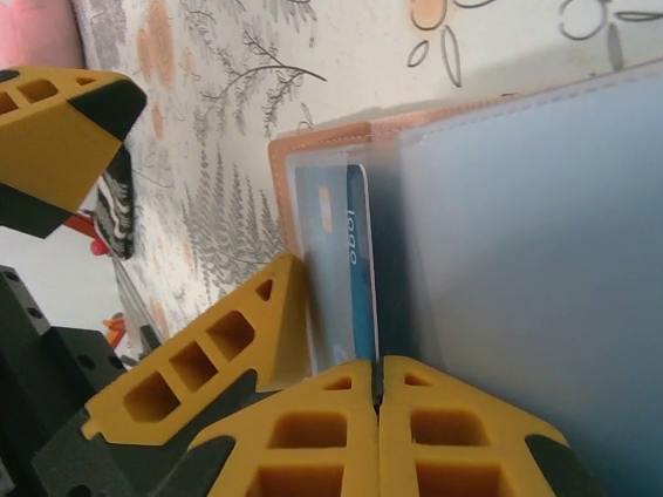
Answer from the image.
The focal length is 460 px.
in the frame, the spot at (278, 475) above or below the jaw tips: below
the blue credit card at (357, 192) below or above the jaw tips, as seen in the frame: above
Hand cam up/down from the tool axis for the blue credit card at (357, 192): up
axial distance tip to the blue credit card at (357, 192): 1 inch
